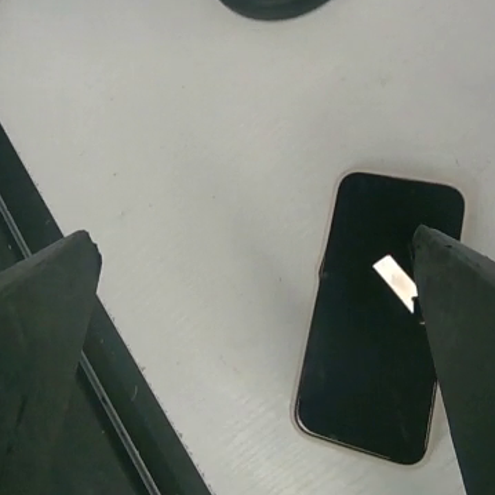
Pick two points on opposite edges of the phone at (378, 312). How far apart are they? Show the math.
True size ~ 14.4 cm
Opposite edges: (357, 450), (400, 180)
Apparent size = sqrt((400 - 357)**2 + (450 - 180)**2) = 273 px
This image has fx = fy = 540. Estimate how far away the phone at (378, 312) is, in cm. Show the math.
Depth = focal length * true size / apparent size = 540 * 14.4 / 273 = 28.5 cm
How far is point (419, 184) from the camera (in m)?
0.296
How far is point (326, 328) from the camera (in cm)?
29.3
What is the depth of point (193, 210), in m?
0.343
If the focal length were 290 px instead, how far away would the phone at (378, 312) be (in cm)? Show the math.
Depth = focal length * true size / apparent size = 290 * 14.4 / 273 = 15.3 cm
